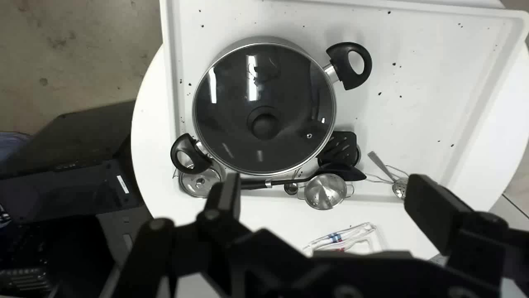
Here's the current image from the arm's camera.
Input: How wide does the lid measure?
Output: ~0.247 m.
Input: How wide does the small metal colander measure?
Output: ~0.100 m.
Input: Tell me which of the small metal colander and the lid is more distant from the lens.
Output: The small metal colander.
